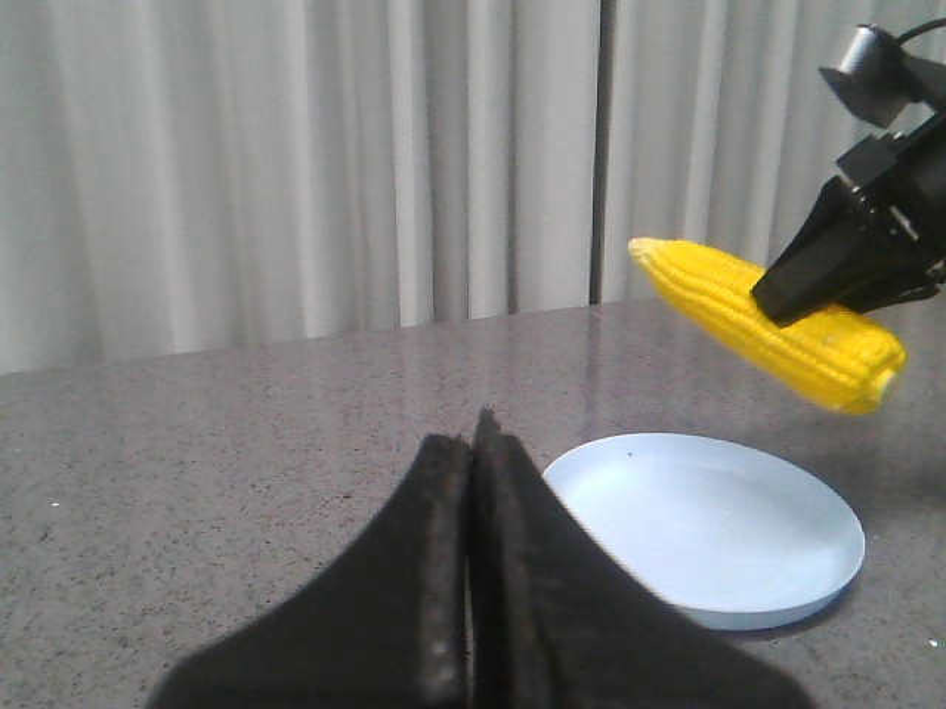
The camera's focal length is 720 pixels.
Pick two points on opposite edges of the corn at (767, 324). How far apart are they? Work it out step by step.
Physical size ≈ 17.5 cm
Edge pixels: (631, 256), (887, 384)
Size in the image = sqrt((887 - 631)^2 + (384 - 256)^2) = 286 px
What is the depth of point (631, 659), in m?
0.062
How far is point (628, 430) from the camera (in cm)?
57.3
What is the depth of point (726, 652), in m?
0.064
